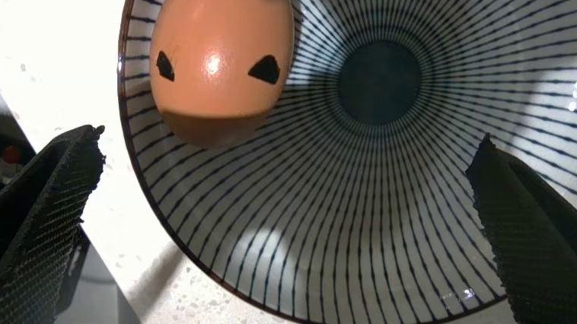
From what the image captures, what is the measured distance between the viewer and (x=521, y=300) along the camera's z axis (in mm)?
102

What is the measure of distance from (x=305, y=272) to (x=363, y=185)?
0.041 m

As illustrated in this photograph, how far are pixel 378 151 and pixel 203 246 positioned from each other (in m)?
0.075

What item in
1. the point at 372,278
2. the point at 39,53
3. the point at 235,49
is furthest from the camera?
the point at 372,278

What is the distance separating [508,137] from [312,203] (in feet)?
0.256

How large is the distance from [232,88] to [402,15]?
0.240 feet

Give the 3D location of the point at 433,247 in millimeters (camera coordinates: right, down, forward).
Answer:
(58, 34, 203)

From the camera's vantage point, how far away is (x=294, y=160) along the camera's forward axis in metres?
0.190

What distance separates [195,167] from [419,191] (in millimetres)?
89

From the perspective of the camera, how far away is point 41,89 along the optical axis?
0.573 ft

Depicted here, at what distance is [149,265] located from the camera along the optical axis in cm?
20.4

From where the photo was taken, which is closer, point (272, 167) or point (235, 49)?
point (235, 49)

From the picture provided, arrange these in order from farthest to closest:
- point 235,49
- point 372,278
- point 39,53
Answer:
1. point 372,278
2. point 39,53
3. point 235,49

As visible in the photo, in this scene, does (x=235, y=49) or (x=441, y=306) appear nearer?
(x=235, y=49)

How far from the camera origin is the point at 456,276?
199 mm

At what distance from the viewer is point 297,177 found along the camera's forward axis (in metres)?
0.192

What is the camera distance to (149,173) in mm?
163

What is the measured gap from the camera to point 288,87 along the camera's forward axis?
0.179 meters

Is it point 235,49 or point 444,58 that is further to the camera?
point 444,58

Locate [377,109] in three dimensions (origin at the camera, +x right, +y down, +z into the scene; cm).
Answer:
(3.3, -2.0, 18.8)

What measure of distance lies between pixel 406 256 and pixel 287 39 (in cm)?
10.6

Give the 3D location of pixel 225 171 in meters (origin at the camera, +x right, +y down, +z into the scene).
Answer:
(-0.024, 0.003, 0.185)

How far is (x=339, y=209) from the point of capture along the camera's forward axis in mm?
198
